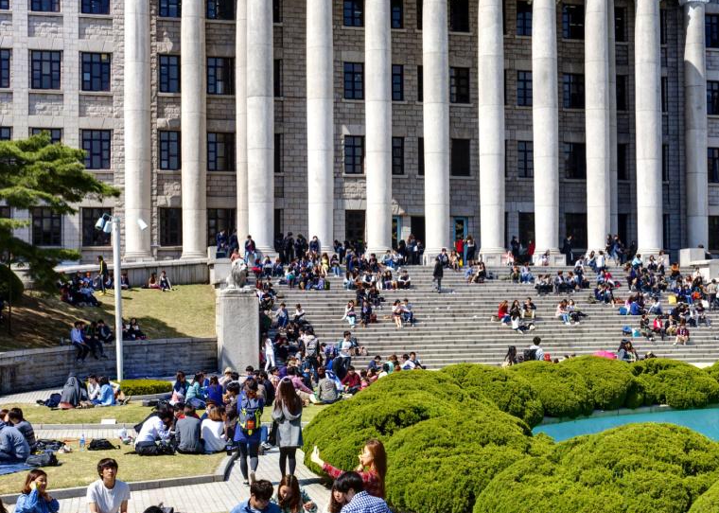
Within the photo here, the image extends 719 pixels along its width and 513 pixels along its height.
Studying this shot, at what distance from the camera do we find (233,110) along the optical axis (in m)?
54.7

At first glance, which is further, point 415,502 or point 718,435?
point 718,435

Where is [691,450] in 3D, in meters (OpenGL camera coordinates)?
(4.55, -2.66, -14.34)

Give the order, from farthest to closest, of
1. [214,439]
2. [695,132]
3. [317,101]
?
[695,132] → [317,101] → [214,439]

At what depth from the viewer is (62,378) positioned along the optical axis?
1372 inches

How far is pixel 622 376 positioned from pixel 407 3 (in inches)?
1336

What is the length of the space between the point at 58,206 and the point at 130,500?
71.6 ft

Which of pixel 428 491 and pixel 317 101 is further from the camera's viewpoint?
pixel 317 101

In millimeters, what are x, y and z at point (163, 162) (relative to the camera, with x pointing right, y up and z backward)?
(-9786, 4693, -54002)

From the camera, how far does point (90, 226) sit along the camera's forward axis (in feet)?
175

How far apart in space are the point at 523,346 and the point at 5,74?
3007 centimetres

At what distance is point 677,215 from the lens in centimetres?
5958

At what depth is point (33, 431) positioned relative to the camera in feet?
74.9

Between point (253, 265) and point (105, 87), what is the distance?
1548 cm

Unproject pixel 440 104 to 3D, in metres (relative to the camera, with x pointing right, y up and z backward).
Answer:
(3.89, 7.28, -51.15)

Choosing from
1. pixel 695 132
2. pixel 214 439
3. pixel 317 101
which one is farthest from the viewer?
pixel 695 132

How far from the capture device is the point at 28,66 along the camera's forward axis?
176 ft

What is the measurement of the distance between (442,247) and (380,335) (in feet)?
40.5

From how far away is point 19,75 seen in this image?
176 feet

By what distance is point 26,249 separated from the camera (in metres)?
36.1

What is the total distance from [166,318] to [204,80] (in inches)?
660

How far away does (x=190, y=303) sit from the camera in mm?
43571

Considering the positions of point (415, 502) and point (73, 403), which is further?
point (73, 403)
